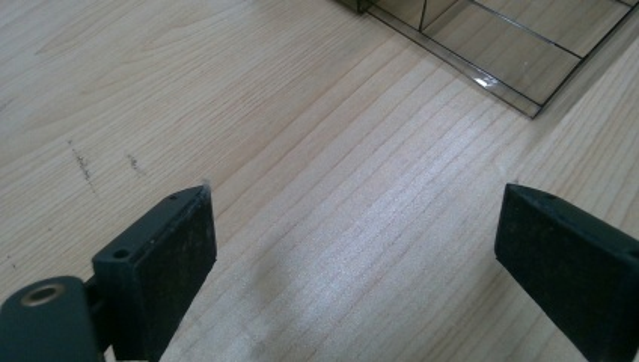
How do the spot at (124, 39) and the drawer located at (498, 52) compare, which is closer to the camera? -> The drawer located at (498, 52)
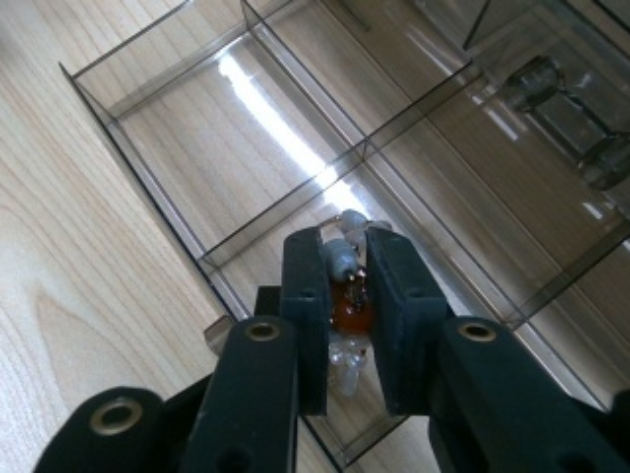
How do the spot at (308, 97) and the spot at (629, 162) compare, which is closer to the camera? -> The spot at (629, 162)
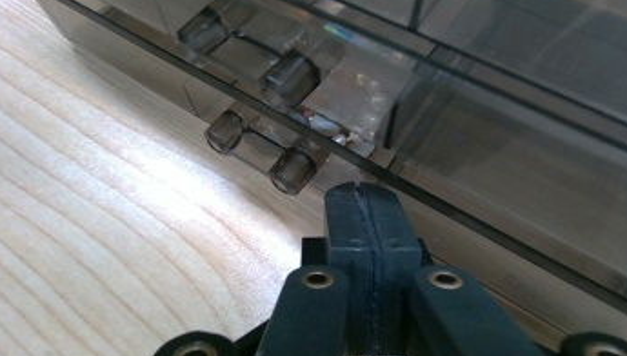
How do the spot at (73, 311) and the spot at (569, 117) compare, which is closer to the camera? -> The spot at (569, 117)
